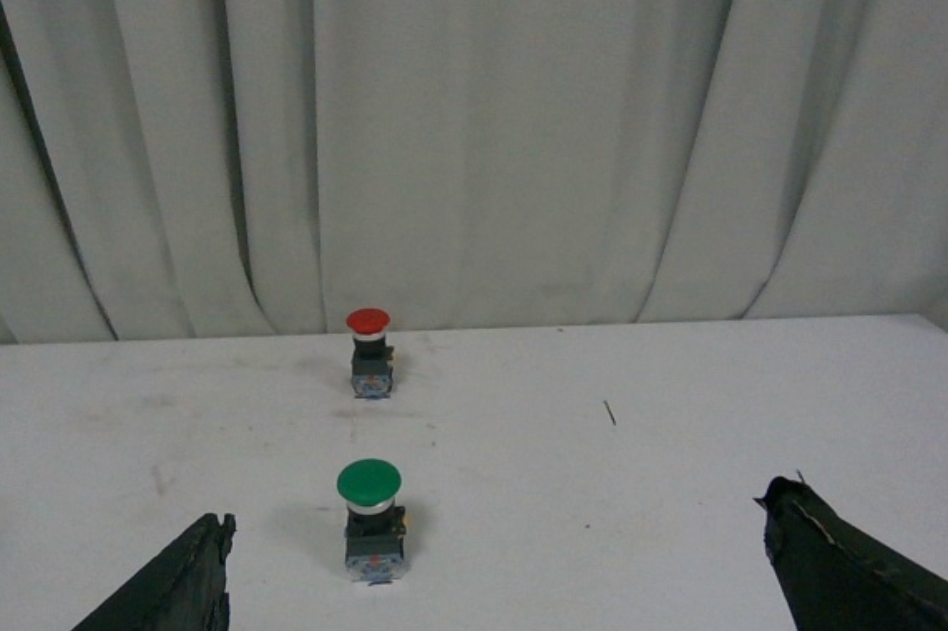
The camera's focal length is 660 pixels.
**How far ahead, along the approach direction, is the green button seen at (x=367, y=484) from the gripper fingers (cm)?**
23.0 cm

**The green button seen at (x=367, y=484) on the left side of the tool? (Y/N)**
Y

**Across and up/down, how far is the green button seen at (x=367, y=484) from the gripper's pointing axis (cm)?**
left 3.8 cm / down 18.7 cm

